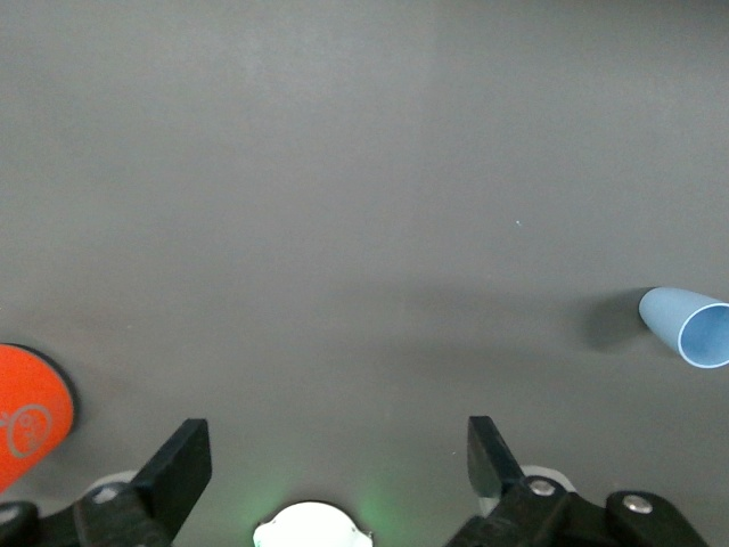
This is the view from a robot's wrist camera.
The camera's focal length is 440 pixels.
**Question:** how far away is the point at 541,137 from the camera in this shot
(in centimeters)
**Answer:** 53.4 centimeters

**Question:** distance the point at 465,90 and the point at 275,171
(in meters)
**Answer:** 0.251 meters

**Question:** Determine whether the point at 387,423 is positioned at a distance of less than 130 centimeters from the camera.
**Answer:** Yep

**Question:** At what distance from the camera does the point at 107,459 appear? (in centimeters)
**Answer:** 67.9 centimeters

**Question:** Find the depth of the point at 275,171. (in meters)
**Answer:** 0.553 meters

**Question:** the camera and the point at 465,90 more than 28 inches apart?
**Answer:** Nope

